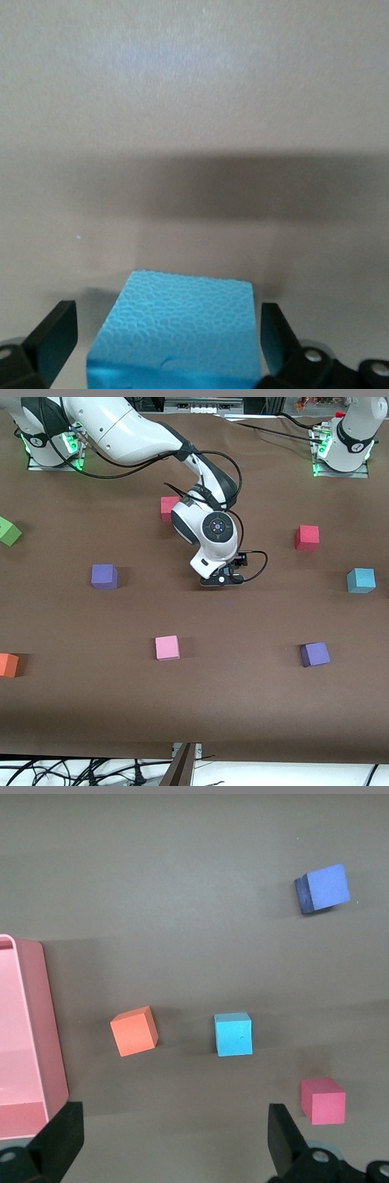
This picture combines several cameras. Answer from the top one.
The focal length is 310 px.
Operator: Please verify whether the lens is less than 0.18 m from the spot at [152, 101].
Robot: yes
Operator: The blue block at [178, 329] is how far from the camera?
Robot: 0.122 m
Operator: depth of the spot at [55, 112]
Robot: 0.144 m
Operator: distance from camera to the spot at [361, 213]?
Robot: 0.143 m
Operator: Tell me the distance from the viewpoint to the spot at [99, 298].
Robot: 0.167 m
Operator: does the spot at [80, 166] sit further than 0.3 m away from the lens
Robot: no
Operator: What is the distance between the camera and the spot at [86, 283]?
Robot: 0.165 m
